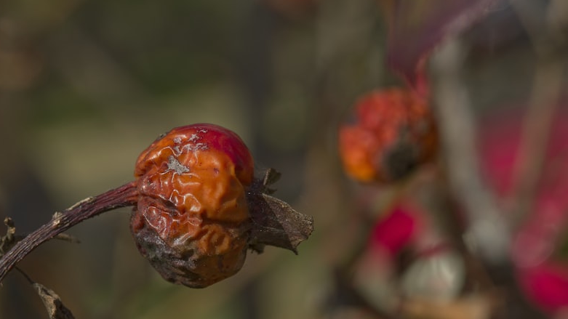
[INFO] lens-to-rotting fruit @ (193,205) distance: 0.114 meters.
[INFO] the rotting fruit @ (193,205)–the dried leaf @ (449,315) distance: 0.058 meters.
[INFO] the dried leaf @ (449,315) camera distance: 0.161 meters.
